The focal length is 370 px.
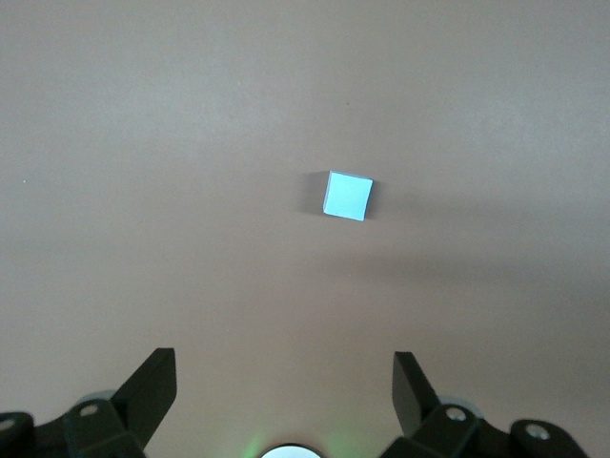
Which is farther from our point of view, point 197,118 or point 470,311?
point 470,311

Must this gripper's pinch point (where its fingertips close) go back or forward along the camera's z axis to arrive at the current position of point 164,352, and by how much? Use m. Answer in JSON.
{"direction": "back", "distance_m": 0.022}

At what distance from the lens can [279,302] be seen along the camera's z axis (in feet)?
2.07

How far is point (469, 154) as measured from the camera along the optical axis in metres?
0.57

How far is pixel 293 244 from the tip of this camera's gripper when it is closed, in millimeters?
446

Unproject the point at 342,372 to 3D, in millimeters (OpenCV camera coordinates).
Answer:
(62, 248, 656)

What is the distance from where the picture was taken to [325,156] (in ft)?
1.89

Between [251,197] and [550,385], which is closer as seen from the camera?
[251,197]

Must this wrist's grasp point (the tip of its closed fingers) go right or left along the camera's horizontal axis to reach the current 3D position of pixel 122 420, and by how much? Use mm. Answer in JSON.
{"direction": "left", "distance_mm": 46}

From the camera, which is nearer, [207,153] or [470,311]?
[207,153]

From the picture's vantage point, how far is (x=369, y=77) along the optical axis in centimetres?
54.9

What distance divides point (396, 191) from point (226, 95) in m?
0.30

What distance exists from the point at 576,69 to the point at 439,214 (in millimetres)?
283

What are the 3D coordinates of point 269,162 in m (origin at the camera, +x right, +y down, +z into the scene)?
(-0.061, -0.110, 0.580)

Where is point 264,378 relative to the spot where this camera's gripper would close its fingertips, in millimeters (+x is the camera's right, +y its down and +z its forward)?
(-68, 199, 498)

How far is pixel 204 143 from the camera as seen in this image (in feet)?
1.89

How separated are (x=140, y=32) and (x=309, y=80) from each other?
260 mm

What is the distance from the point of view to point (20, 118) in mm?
576

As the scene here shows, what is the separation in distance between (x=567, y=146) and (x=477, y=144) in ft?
0.45

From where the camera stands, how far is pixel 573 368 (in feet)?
2.10

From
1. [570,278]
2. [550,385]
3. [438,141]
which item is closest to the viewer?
[438,141]

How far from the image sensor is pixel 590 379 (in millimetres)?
644

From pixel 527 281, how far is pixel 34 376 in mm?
887

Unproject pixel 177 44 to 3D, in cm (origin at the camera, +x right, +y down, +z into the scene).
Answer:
(-19.4, -28.1, 54.6)

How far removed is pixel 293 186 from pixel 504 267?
372 mm

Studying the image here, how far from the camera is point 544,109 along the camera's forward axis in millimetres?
551

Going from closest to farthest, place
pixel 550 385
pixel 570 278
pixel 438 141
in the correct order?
pixel 438 141
pixel 570 278
pixel 550 385
